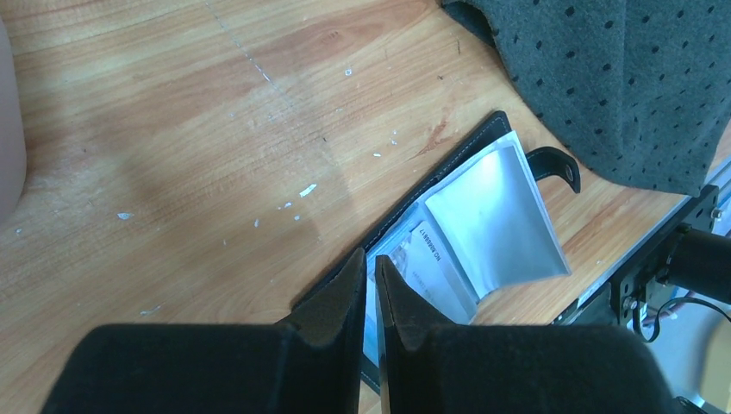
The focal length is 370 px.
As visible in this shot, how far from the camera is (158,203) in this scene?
0.137 meters

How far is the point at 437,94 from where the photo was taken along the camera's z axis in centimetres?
18.9

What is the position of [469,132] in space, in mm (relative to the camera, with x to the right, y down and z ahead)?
(54, -44, 207)

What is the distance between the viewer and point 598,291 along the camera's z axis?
1.152ft

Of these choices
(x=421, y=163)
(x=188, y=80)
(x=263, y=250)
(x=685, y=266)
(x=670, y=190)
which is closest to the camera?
(x=188, y=80)

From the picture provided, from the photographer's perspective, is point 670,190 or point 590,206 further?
point 670,190

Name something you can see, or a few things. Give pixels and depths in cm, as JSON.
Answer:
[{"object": "cloth", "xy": [621, 78], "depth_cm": 21.7}, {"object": "counter", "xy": [172, 129], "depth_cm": 13.3}, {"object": "sleeve", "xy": [492, 216], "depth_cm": 22.2}]

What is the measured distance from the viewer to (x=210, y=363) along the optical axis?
0.105ft

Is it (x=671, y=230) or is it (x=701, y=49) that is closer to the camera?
(x=701, y=49)

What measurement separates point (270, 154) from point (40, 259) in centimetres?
8.5

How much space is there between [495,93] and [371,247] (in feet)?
0.367

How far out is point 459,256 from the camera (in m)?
0.218

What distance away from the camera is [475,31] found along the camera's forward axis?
0.615 ft

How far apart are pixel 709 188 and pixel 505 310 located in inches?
13.02

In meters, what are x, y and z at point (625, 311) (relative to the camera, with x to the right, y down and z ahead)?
(0.257, 0.103, 0.374)

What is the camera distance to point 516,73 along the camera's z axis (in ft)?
0.661

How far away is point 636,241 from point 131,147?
420mm

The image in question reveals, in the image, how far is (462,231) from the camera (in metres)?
0.215
